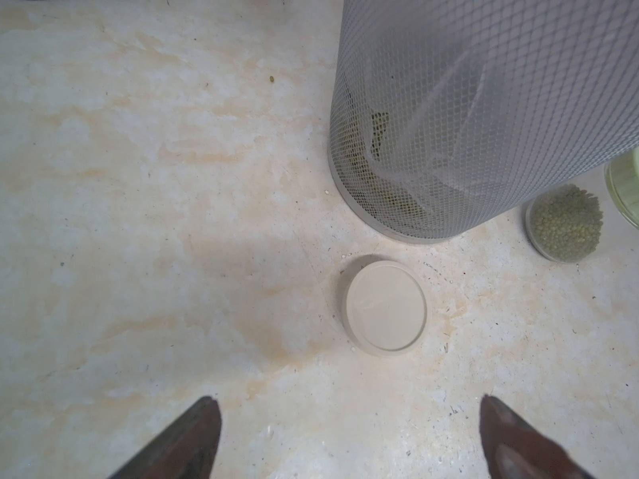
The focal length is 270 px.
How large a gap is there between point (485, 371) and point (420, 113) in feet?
0.741

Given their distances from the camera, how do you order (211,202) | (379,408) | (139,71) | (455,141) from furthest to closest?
(139,71) > (211,202) > (379,408) > (455,141)

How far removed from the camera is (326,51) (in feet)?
1.084

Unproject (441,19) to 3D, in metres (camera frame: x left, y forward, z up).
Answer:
(-0.052, 0.113, 0.086)

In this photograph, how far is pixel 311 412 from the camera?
20.9 centimetres

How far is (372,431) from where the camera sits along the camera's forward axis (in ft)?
0.688

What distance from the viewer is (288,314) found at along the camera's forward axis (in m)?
0.231

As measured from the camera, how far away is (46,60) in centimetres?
27.6

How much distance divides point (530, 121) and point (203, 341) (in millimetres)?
245

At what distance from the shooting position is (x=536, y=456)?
6.0 cm

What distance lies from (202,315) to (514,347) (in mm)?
292

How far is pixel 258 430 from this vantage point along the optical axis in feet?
0.661

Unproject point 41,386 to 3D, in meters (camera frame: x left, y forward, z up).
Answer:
(0.191, 0.196, -0.095)

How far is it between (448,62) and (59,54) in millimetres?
349

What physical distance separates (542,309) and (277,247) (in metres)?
0.281

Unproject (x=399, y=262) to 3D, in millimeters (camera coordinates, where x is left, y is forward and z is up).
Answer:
(-81, 260, -22)

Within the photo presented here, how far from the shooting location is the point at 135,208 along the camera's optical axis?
244 millimetres

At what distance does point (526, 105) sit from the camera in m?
0.108

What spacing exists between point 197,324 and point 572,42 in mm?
260

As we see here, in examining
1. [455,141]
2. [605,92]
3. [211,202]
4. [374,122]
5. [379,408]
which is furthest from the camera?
[211,202]

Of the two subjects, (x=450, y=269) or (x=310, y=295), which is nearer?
(x=310, y=295)

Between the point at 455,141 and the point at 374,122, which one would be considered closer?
the point at 455,141

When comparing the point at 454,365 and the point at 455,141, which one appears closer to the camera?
the point at 455,141
